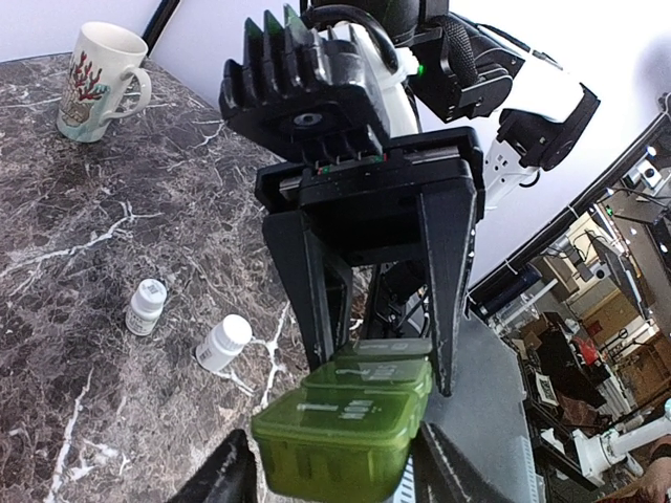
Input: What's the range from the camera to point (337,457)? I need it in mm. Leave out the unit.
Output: 73
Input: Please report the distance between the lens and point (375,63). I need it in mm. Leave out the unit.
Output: 100
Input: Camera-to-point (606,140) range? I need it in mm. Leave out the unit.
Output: 603
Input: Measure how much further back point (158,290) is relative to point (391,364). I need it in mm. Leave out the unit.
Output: 158
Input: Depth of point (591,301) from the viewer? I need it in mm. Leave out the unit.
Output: 3302
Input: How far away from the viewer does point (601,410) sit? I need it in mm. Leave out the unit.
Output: 2945
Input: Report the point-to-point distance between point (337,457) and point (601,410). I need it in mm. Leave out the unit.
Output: 4548
